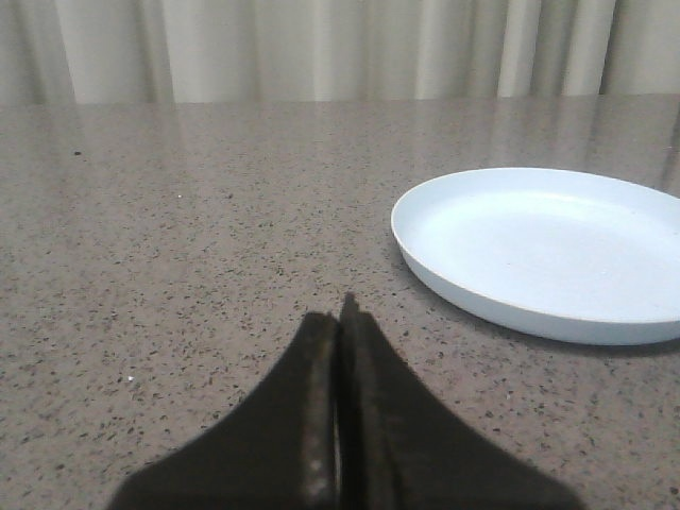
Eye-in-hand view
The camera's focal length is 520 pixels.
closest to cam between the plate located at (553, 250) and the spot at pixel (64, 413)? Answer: The spot at pixel (64, 413)
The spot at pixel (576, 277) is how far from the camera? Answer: 28 cm
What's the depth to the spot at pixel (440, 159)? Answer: 46 cm
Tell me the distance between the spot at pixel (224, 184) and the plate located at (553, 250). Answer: 25 cm
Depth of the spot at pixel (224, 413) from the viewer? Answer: 20 cm
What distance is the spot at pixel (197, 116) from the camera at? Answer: 62 cm
